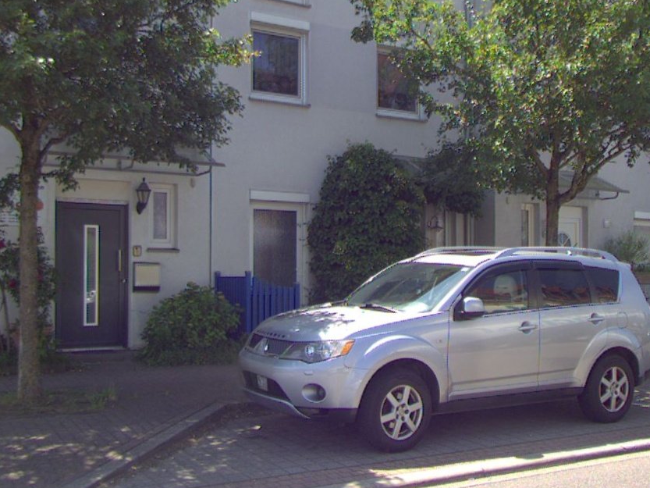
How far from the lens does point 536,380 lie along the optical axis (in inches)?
289

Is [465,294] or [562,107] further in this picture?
[562,107]

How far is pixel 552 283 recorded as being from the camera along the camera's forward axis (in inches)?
307

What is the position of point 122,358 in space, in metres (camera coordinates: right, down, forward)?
(-2.68, 1.46, 10.12)

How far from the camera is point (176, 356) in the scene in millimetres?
10234

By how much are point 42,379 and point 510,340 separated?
5.06 metres

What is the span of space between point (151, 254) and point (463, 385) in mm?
6152

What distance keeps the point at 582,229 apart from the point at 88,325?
9.59m

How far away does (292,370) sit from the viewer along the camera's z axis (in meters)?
6.20

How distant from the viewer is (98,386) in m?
7.92

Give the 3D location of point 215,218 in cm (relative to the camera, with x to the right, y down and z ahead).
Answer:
(-170, -38, 1199)

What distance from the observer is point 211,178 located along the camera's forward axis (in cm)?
1199

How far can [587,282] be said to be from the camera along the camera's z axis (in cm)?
778

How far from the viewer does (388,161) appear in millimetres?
12149

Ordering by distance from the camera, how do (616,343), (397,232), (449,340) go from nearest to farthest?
(449,340) → (616,343) → (397,232)

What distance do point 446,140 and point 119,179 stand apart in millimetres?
4990

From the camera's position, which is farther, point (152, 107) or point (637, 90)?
point (637, 90)

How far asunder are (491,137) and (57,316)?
253 inches

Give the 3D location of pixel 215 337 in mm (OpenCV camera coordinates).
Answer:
(-1529, 1253, 10709)

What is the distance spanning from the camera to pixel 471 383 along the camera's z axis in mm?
6858

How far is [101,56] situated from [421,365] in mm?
3926

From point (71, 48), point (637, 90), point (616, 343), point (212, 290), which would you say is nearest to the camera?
point (71, 48)
